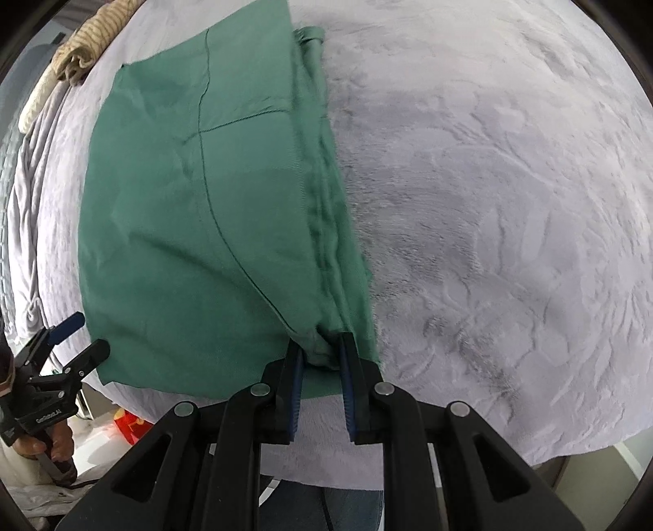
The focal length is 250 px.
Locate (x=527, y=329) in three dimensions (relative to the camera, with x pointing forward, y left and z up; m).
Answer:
(0.105, -0.117, -0.029)

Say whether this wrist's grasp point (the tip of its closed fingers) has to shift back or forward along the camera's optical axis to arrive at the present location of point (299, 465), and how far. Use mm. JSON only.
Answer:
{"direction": "forward", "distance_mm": 24}

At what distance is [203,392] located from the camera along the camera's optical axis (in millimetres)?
156

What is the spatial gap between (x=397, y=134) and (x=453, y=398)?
0.498ft

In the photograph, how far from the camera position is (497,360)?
4.39 inches

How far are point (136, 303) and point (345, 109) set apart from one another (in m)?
0.195

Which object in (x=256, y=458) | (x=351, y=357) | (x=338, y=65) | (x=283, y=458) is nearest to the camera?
(x=256, y=458)

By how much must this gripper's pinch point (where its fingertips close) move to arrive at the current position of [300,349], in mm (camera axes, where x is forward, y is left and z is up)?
(-15, 10, 3)

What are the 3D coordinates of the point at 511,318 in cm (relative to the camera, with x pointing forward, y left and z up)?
(10.9, -10.4, -2.2)

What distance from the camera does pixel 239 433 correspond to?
0.061 m

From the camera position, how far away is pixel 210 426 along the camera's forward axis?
2.76 inches

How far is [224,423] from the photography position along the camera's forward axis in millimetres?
64

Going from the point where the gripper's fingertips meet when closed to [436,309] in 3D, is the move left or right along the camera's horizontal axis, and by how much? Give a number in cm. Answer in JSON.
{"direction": "right", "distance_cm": 5.9}

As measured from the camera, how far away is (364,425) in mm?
70

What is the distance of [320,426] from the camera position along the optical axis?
14.5 centimetres

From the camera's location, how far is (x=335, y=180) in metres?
0.122

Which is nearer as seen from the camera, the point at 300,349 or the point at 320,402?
the point at 300,349

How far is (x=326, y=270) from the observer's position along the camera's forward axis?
0.400 ft

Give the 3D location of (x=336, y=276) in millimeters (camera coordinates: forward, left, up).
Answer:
(122, -7, 1)

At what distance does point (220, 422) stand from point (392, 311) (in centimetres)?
9.7

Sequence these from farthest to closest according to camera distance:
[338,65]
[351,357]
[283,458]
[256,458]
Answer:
[283,458]
[338,65]
[351,357]
[256,458]

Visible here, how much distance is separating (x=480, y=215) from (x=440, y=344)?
0.072m

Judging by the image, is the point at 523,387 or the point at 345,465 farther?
the point at 345,465

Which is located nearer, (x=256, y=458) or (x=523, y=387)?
(x=256, y=458)

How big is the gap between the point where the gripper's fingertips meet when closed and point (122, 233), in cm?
16.8

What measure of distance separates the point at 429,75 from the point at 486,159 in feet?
0.220

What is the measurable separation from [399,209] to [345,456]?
0.160 meters
